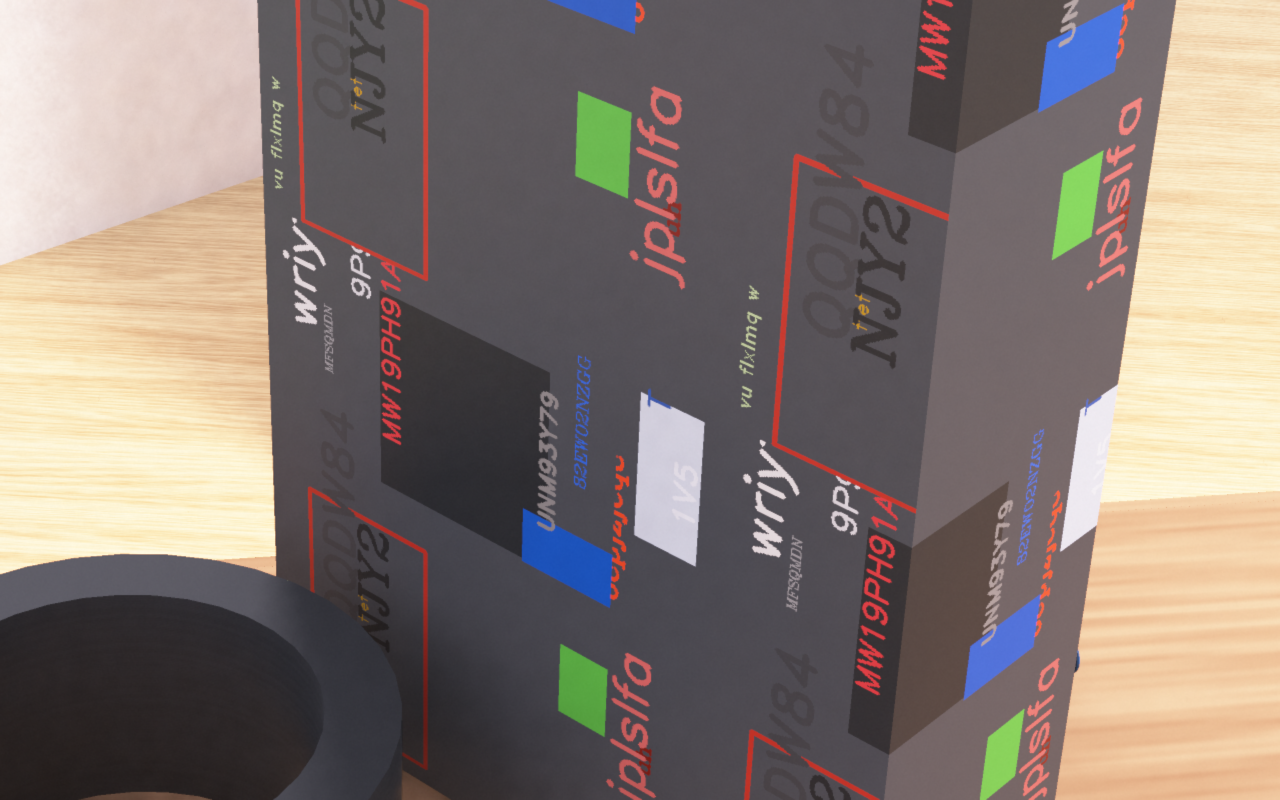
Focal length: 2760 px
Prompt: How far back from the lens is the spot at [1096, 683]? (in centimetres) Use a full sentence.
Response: The z-distance from the camera to the spot at [1096, 683] is 59.4cm.

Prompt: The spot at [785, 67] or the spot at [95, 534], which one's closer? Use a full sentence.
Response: Between the spot at [95, 534] and the spot at [785, 67], the lens is nearest to the spot at [785, 67].

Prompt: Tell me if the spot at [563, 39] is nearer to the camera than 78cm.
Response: yes

